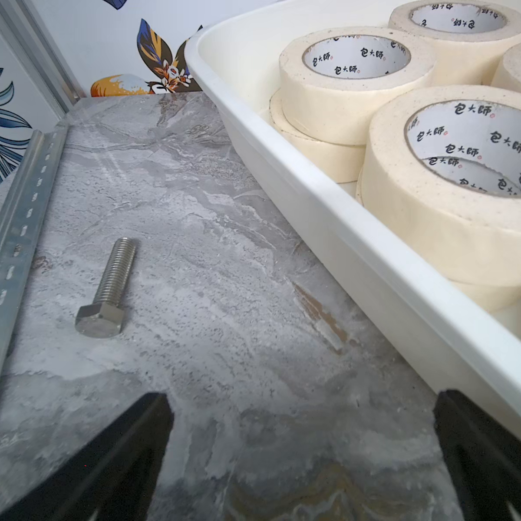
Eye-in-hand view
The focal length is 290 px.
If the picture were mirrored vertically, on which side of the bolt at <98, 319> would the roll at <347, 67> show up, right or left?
right

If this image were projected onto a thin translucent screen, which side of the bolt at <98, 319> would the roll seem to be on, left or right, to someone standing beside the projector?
right

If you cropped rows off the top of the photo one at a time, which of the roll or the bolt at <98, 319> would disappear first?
the roll

